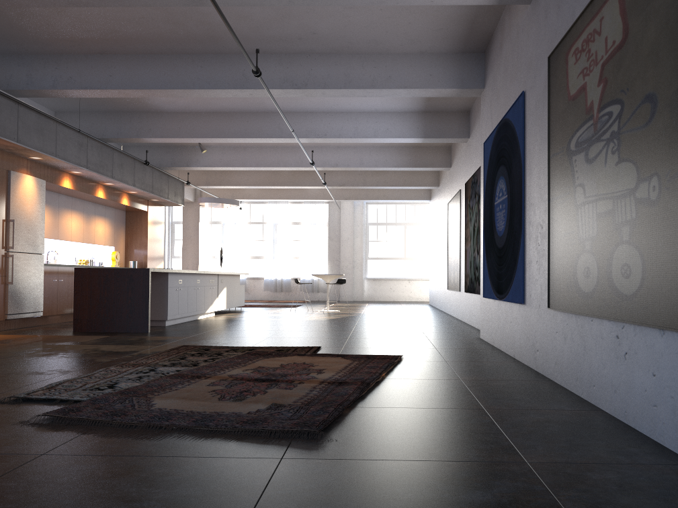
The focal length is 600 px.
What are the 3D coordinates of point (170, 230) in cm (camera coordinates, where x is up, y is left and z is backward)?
(89, 644, -2307)

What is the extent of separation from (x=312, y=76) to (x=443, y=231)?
7.98 metres

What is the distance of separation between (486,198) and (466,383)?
12.6 feet

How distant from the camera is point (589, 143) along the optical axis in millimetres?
3951

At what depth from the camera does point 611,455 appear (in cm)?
270

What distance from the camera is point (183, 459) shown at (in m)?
2.69

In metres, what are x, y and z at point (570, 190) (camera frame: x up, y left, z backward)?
(0.47, -1.71, -4.35)

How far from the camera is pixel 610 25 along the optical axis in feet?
11.9

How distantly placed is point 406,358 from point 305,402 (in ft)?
8.42

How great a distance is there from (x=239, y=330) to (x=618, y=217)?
6.90 m

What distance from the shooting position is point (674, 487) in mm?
2281

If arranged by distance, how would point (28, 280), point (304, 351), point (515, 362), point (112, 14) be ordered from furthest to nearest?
1. point (28, 280)
2. point (112, 14)
3. point (304, 351)
4. point (515, 362)

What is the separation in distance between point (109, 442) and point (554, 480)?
6.87 feet

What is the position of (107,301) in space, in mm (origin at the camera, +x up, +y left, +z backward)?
(-714, 3455, -9023)

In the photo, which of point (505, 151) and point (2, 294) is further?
point (2, 294)

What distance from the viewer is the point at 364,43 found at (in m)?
7.98

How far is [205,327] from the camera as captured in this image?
1001cm

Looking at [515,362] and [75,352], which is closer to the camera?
[515,362]

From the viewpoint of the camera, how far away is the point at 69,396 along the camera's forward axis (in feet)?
13.2

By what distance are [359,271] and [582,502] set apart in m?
20.4

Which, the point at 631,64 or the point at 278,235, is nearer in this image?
the point at 631,64

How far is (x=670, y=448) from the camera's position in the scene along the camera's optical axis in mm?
2797

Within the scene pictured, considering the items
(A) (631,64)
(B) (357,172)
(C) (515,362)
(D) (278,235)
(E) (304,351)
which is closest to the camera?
(A) (631,64)
